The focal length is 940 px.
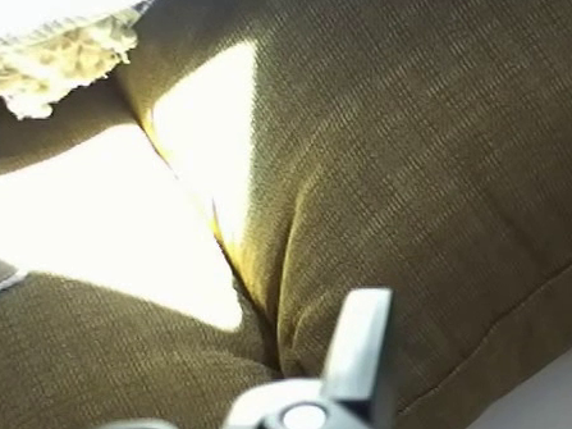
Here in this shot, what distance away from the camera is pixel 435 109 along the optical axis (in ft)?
2.27

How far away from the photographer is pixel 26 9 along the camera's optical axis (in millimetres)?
580

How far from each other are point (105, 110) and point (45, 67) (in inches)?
3.71

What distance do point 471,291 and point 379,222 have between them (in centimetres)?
8.7

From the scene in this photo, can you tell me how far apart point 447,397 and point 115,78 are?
40.3cm

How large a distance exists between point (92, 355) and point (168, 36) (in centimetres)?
26.4

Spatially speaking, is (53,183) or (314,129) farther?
(53,183)

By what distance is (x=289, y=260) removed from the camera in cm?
74.0

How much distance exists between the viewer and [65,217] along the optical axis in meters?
0.79

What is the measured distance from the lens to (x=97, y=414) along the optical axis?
0.73 metres

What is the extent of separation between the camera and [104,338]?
750 millimetres

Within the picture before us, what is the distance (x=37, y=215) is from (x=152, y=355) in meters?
0.15

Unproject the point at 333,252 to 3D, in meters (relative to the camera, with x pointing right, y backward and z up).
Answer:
(0.037, -0.712, -0.029)

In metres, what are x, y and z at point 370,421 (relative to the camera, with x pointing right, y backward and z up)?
(0.011, -0.125, -0.028)

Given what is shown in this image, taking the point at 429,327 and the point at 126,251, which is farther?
the point at 126,251

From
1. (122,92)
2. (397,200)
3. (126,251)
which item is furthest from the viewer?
(122,92)

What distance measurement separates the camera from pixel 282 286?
749mm

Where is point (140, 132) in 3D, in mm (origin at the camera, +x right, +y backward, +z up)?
(-122, -854, 71)

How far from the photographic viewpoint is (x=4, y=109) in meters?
0.86

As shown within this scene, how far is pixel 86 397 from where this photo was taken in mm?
736

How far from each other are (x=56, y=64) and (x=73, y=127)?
0.270ft

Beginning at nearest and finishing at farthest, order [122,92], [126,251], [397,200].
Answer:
[397,200] < [126,251] < [122,92]
